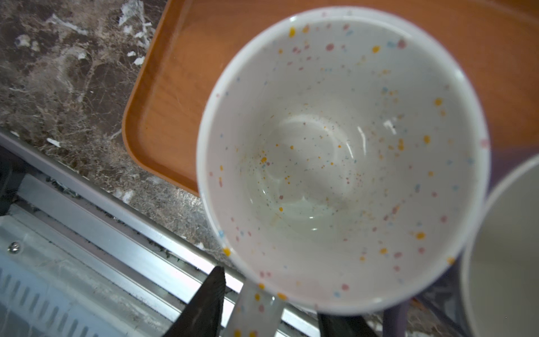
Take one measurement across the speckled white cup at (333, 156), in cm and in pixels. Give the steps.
Physical size ≈ 8.8 cm
Endpoints: (200, 127), (485, 191)
Apparent size = √((485 − 200)² + (191 − 127)²) = 292 px
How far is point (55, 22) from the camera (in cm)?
18.0
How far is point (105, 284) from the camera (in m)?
0.168
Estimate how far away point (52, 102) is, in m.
0.179
